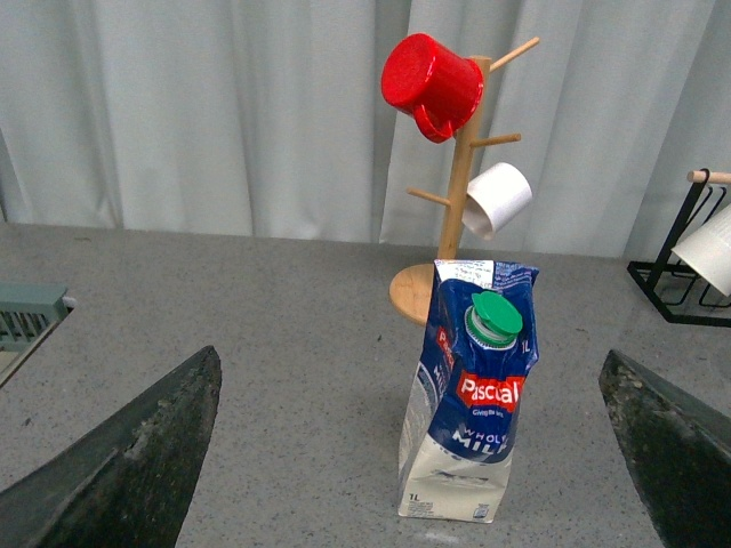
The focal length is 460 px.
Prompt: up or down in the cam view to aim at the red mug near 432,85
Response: up

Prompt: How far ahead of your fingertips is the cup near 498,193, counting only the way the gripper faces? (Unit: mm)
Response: 412

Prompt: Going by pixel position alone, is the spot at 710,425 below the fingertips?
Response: yes

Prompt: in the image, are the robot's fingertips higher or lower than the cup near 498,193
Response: lower

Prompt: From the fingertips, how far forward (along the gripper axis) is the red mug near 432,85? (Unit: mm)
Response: 342

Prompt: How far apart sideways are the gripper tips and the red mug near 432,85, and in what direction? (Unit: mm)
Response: right by 48

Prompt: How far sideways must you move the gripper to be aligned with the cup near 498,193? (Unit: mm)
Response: right by 140

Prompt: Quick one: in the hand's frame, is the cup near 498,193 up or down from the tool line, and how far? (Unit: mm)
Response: down by 103

